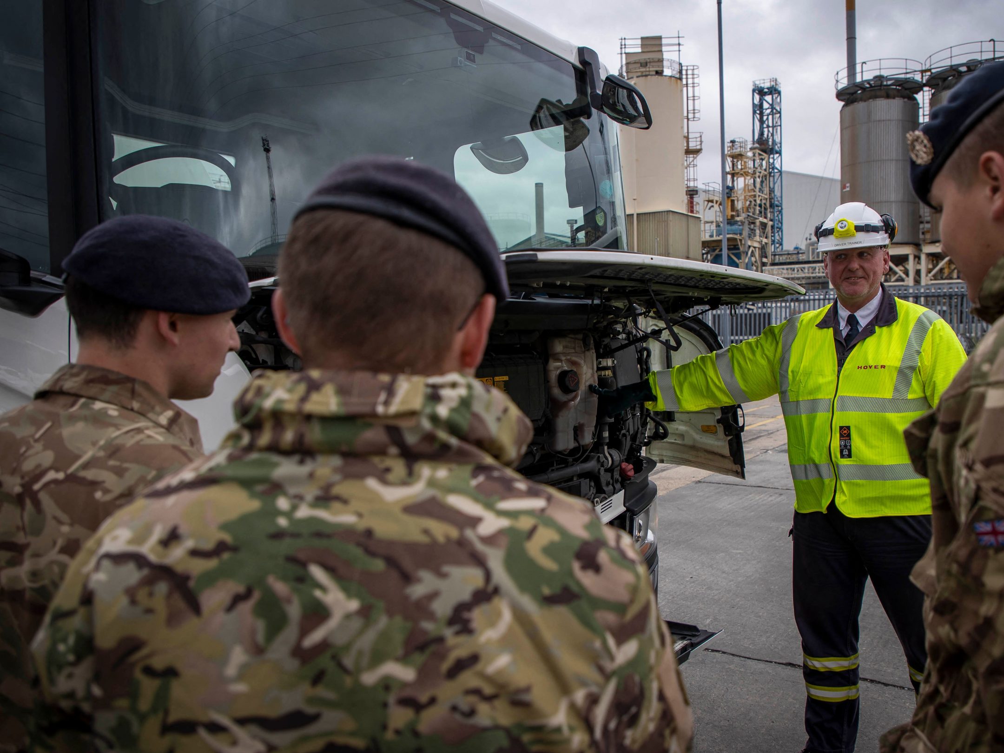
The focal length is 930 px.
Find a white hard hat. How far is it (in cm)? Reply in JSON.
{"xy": [855, 228], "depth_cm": 299.7}
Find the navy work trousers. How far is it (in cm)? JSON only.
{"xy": [839, 609], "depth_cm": 291.9}
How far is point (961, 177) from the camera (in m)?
1.64
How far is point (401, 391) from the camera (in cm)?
129.7
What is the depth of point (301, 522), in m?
1.28
